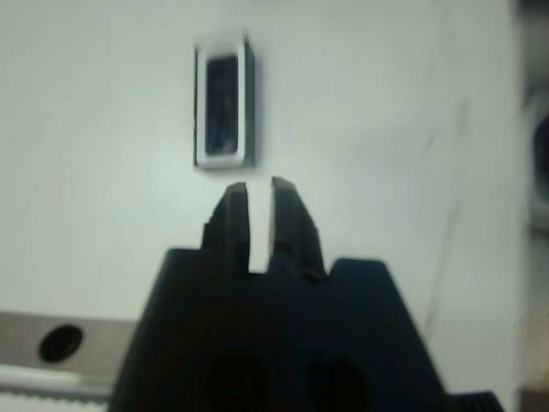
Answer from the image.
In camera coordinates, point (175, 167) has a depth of 9.5in.
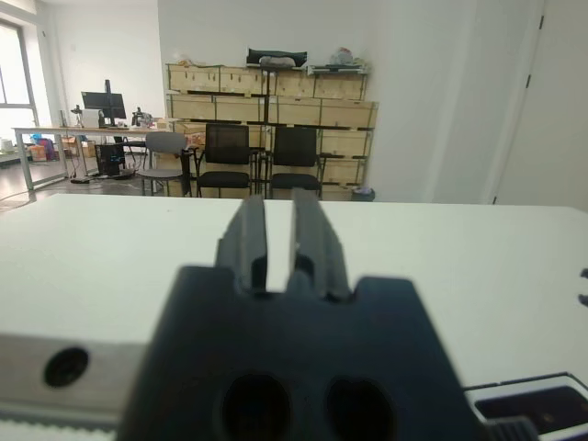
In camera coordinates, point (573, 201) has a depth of 52.1in.
